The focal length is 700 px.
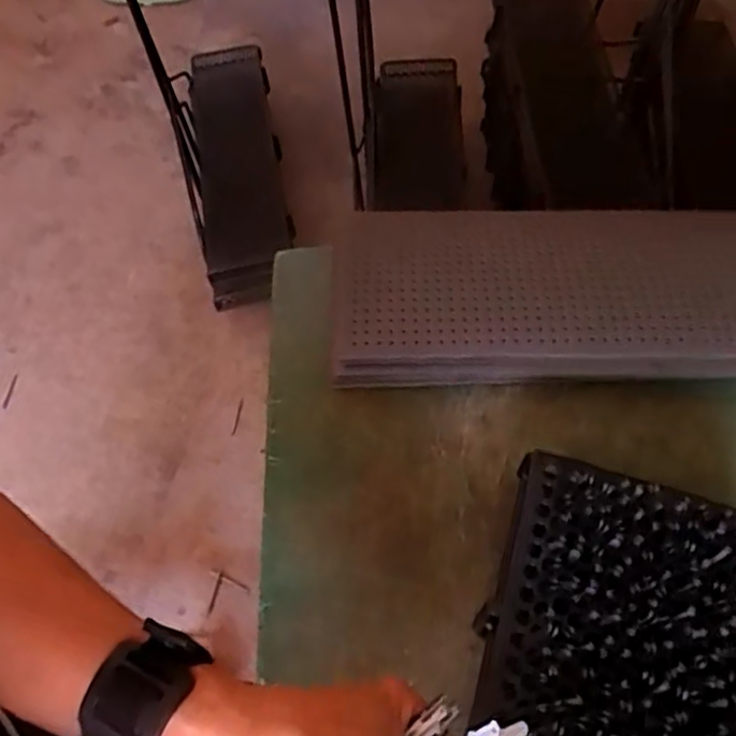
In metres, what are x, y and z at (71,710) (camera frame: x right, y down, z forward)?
(-0.118, 0.136, 0.281)

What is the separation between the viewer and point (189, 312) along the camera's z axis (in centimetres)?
122.5

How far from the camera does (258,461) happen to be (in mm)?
1080

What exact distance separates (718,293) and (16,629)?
1.511 feet

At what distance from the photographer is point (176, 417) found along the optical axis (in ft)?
3.735

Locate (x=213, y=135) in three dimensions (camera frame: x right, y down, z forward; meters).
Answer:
(-0.287, -0.430, 1.276)

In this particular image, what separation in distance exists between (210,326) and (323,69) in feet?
1.969

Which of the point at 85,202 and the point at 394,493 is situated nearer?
the point at 394,493

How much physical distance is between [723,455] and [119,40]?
157.8 centimetres

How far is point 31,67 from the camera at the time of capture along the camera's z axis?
5.009 feet

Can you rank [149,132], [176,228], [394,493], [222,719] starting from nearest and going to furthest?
[222,719] < [394,493] < [176,228] < [149,132]

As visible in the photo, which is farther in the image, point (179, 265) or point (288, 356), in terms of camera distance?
point (179, 265)

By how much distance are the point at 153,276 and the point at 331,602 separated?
978 mm

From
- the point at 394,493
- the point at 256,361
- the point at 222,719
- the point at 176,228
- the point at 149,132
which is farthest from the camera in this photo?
the point at 149,132

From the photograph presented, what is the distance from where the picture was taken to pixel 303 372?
50.0cm

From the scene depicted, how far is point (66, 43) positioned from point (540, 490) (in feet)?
5.391

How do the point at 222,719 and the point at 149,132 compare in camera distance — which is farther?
the point at 149,132

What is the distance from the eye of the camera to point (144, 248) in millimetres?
1296

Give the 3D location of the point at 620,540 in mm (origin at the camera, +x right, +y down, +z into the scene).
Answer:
(132, 90, 366)

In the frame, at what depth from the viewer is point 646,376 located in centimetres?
48.4

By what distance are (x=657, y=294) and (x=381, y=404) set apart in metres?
0.207

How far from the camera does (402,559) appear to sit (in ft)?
1.426

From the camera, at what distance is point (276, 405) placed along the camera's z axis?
49.4 centimetres
